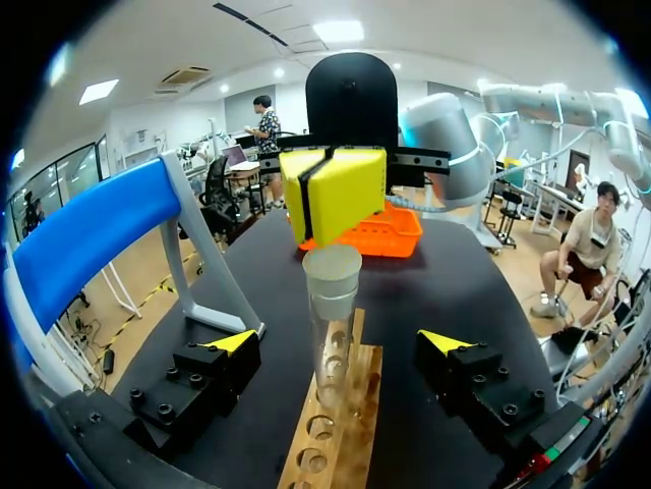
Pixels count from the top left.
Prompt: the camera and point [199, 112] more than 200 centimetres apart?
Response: yes

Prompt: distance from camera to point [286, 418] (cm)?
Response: 19.2 centimetres or so.

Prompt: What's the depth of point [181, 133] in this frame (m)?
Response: Depth: 3.406 metres.

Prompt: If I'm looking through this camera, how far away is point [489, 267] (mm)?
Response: I'd estimate 431 millimetres.

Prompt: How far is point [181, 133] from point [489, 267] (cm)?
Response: That's roughly 564.2 centimetres.

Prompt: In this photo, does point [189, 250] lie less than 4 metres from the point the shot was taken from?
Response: yes

